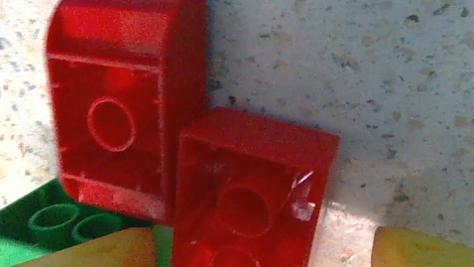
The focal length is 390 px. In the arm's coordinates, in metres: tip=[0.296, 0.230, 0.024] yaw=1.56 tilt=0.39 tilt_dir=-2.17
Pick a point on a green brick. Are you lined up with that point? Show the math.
Green brick: pixel (28, 233)
Where the gripper would land: (263, 247)
Gap right in the image ≈ -0.071 m
Gap up in the image ≈ -0.008 m (measured in the arm's xy plane; from this camera angle, the point appears above the landing spot)
Image right, in the arm's axes = (cos(yaw), sin(yaw)) = (cos(1.56), sin(1.56)) = (0.011, 1.000)
Image up, in the arm's axes = (-sin(yaw), cos(yaw)) = (-1.000, 0.011)
Move = gap right × image right + gap up × image up = -0.071 × (0.011, 1.000) + (-0.008) × (-1.000, 0.011) = (0.007, -0.071) m
New position = tip + move = (0.296, 0.230) + (0.007, -0.071) = (0.303, 0.159) m
Length of the move = √(0.007² + (-0.071)²) = 0.071 m
Lined up (within 0.02 m)? 0.071 ≥ 0.02, so no
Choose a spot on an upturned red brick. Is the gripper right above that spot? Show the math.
Upturned red brick: pixel (251, 228)
Where the gripper would land: (263, 247)
Gap right in the image ≈ 0.000 m
Gap up in the image ≈ 0.008 m
Image right, in the arm's axes = (cos(yaw), sin(yaw)) = (cos(1.56), sin(1.56)) = (0.011, 1.000)
Image up, in the arm's axes = (-sin(yaw), cos(yaw)) = (-1.000, 0.011)
Move = gap right × image right + gap up × image up = 0.000 × (0.011, 1.000) + 0.008 × (-1.000, 0.011) = (-0.008, 0.000) m
New position = tip + move = (0.296, 0.230) + (-0.008, 0.000) = (0.288, 0.230) m
Length of the move = √((-0.008)² + 0.000²) = 0.008 m
Lined up (within 0.02 m)? 0.008 < 0.02, so yes
